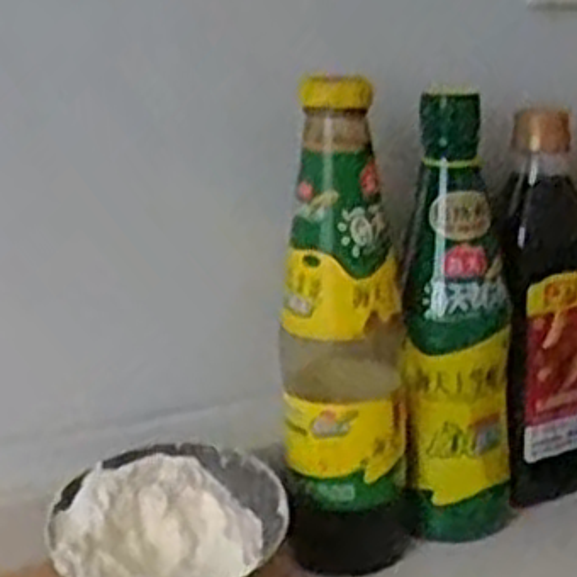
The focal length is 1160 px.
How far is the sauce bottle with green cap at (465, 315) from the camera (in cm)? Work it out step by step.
Edge pixels: (453, 92), (459, 541)
Real size: about 25.7 cm
Apparent size = sqrt((459 - 453)^2 + (541 - 92)^2) = 449 px
Depth = focal length * real size / apparent size = 1160 * 25.7 / 449 = 66.4 cm
